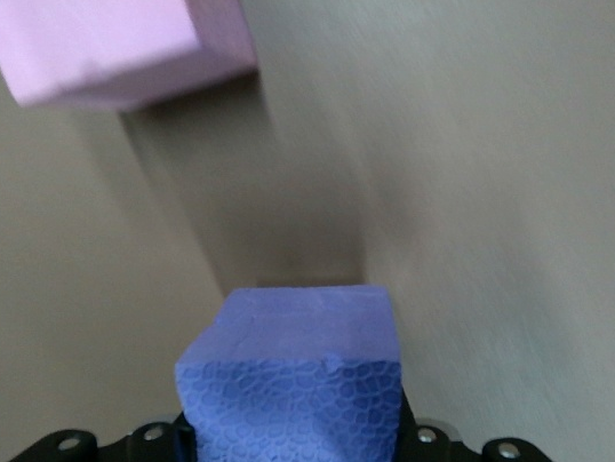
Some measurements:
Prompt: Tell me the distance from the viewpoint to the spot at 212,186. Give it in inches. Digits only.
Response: 7.8

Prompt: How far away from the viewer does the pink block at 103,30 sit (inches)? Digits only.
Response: 5.0

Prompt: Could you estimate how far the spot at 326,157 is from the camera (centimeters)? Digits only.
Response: 18.6

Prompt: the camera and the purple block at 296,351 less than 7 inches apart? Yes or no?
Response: Yes

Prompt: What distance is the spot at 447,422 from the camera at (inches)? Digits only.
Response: 8.1

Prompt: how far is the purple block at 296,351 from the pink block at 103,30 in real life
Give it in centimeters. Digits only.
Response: 10.4

